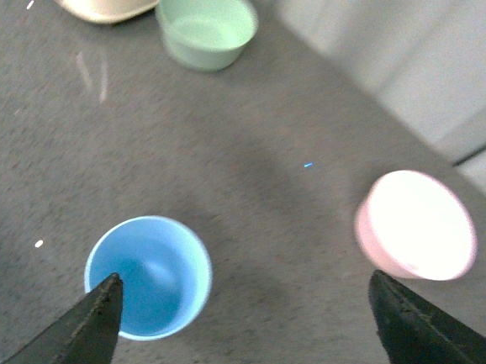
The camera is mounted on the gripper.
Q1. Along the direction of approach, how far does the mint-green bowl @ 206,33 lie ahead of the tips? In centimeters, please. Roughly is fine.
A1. Roughly 43 cm ahead of the tips.

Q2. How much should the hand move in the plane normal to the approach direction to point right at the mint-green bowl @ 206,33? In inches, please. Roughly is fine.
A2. Move the gripper 1 in left and 2 in up.

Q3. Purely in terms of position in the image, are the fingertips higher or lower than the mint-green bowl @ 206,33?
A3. The fingertips are lower in the image.

